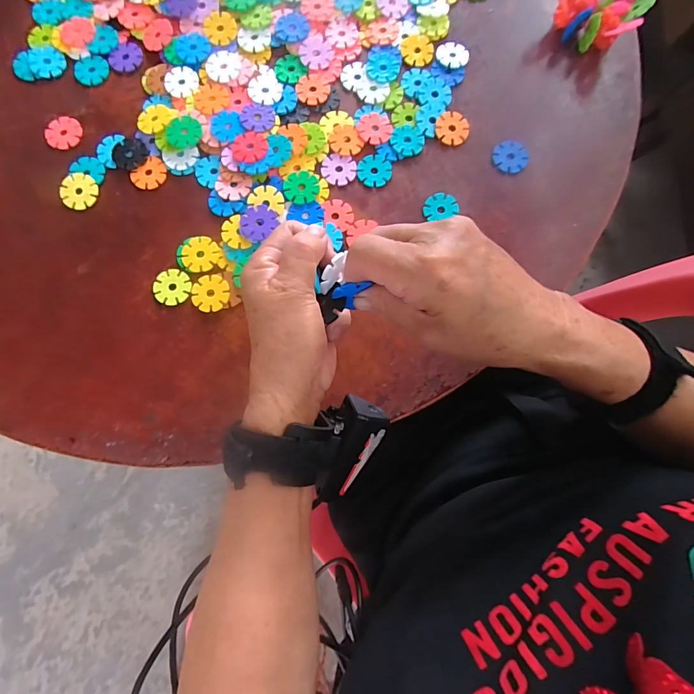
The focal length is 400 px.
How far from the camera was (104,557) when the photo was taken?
2.592 ft

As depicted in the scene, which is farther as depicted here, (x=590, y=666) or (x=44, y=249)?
(x=44, y=249)

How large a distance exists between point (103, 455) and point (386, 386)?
230 millimetres

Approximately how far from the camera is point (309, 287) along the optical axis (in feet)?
0.751

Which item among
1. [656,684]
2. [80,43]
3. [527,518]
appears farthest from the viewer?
[80,43]

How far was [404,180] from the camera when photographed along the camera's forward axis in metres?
0.362

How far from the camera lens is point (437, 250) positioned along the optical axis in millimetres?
183

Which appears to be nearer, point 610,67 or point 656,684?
point 656,684

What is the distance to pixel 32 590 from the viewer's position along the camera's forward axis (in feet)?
2.549

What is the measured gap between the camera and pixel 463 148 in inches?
14.48

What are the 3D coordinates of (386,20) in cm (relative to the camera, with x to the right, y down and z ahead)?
(3.9, -31.5, 38.3)

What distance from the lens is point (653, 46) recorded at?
77.9 centimetres

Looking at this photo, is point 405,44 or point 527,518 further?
point 405,44

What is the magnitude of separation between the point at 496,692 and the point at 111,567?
2.827ft

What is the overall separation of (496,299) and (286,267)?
0.371 ft

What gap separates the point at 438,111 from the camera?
368 millimetres

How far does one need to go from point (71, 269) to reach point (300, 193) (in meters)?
0.209

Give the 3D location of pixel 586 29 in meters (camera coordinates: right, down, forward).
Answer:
(0.226, -0.301, 0.375)

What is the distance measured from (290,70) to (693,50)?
2.515ft

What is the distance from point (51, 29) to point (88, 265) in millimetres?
245

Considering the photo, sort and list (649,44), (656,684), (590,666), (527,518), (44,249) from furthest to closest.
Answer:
(649,44)
(44,249)
(527,518)
(590,666)
(656,684)

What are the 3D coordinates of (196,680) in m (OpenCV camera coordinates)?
(-0.077, 0.171, 0.203)

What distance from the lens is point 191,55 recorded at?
372mm
